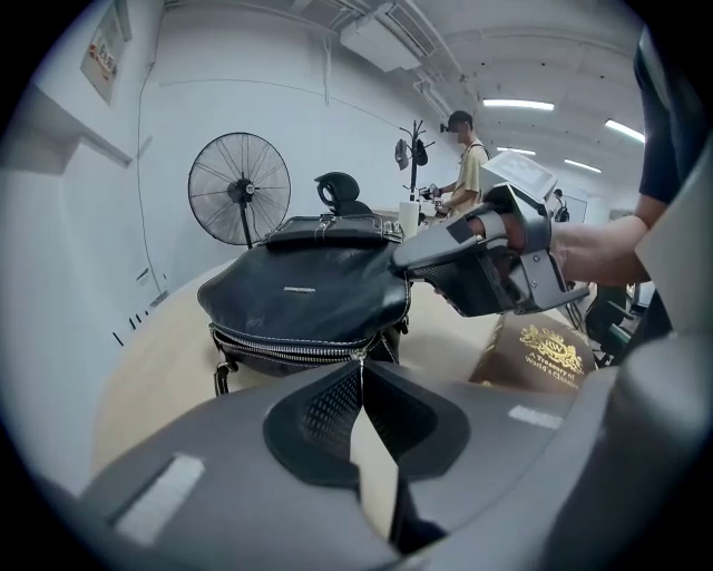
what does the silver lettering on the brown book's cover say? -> the lettering is gold, not silver, and it reads "a treasury of world's classics".
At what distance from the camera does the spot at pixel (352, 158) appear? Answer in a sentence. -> Relative to the camera, the spot at pixel (352, 158) sits at a depth of 1.770 meters.
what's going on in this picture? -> a gripper is held near a black leather bag on a table while someone's hand works another gripper beside it, with a fan and a person in a cap in the background.
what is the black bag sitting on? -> a light-coloured table
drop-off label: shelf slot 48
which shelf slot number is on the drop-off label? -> slot 48
